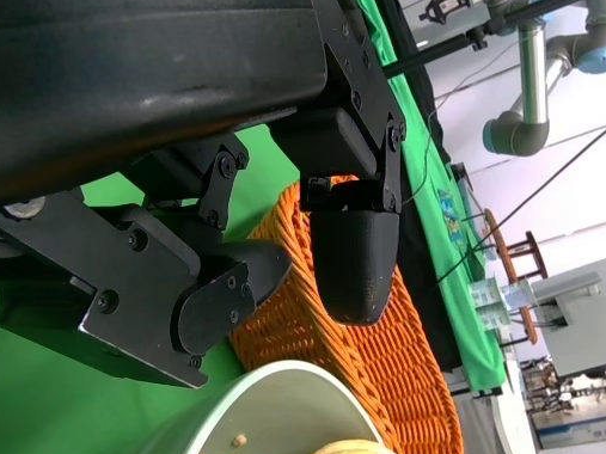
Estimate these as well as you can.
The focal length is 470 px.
1. how far is pixel x=531, y=109 from pixel x=583, y=235 in real life
No need to be exact.
~800 millimetres.
2. Say the depth of pixel x=458, y=48. No need to be exact.
~795 millimetres.
3. whether pixel x=367, y=429 is farther from the viewer than pixel x=531, y=109
(yes/no)
No.
